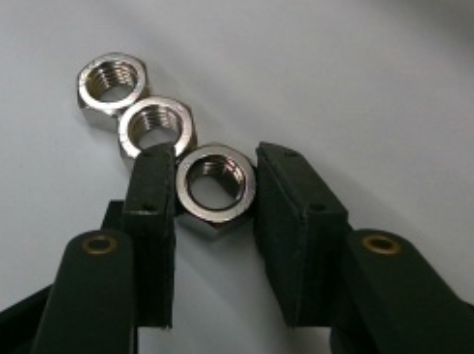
If you pull the large silver nut @ column 115, row 70 toward the centre of the photo, on which side of it are you, right or left? Answer in JSON.
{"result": "right"}
Should a planner that only sees the left half of the picture be able to grasp the shiny steel hex nut @ column 157, row 111? Answer in JSON.
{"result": "yes"}
